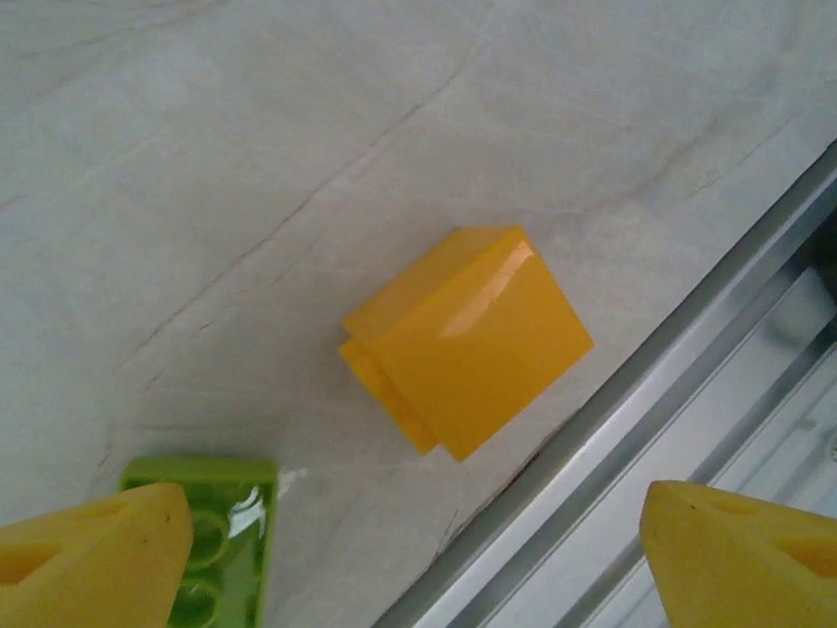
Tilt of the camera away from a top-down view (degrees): 19
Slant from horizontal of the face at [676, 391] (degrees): 6
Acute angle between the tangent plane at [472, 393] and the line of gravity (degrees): 89
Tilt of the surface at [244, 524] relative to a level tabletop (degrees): 8
